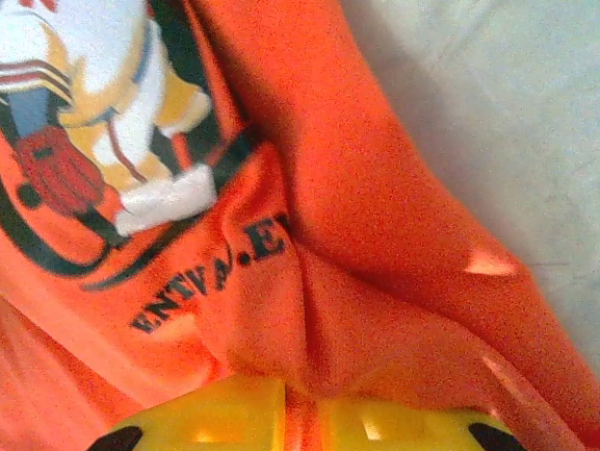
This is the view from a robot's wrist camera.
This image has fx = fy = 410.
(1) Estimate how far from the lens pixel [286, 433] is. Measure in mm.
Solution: 78 mm
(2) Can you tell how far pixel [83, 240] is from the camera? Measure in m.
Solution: 0.079 m
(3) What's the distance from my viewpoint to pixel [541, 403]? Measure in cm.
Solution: 6.3 cm
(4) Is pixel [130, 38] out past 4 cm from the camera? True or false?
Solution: true
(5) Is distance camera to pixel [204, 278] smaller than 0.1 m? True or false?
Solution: true
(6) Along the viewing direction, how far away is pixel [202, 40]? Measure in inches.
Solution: 2.4 in
